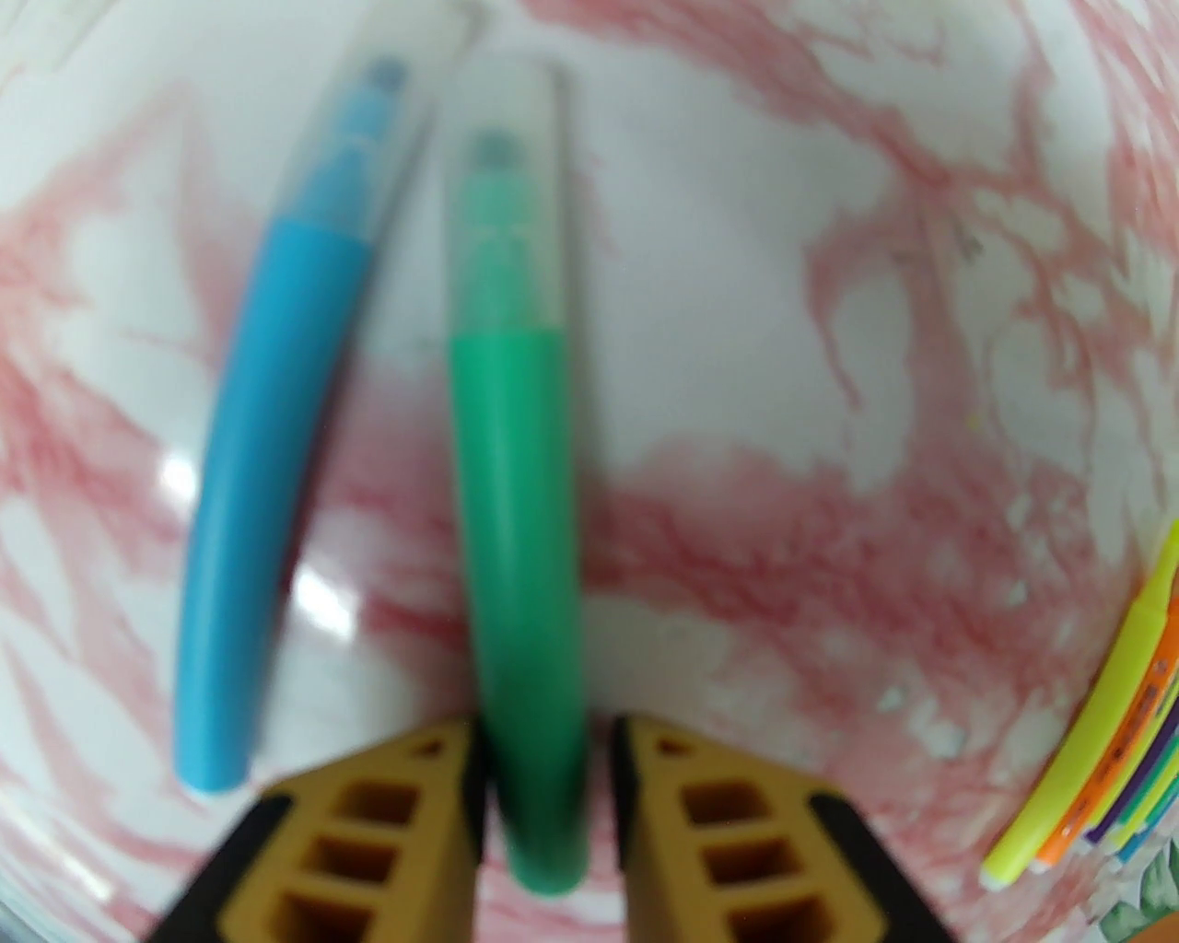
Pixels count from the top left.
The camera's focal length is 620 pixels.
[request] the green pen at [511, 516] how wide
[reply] approx. 1.5 centimetres
